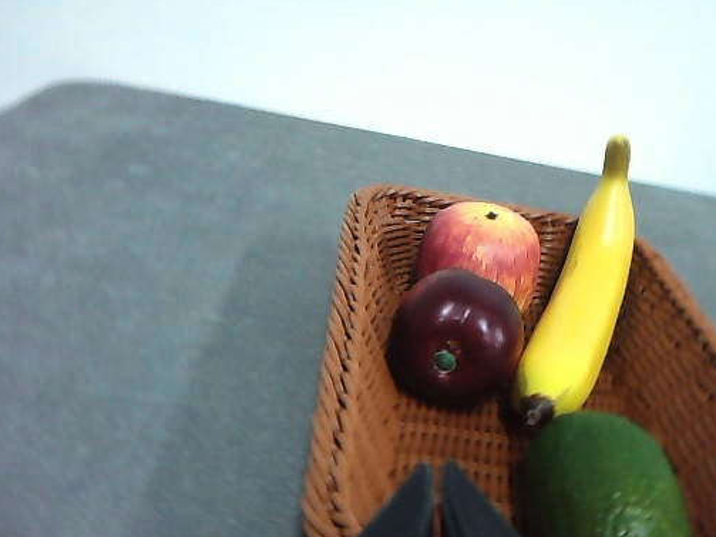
With equal real widths, which would appear narrower in the image: the avocado at (604, 500) or the banana at (585, 291)? -> the banana
Is a rightward move in the image the correct choice for getting from the dark maroon round fruit at (456, 335) to the avocado at (604, 500)? -> yes
If this image were split down the middle into two tiles, which tile would hold the red apple at (480, 245), right or left? -> right
Pushing the banana at (585, 291) in a straight line until it touches the dark maroon round fruit at (456, 335): which way does the banana at (585, 291) travel in the camera's view, left or right? -> left
Which answer, left or right, is the true side of the gripper where the avocado at (604, 500) sits in the camera view? -> right
Which would a lidar pulse from the camera bounce back from sooner: the avocado at (604, 500) or the red apple at (480, 245)? -> the avocado
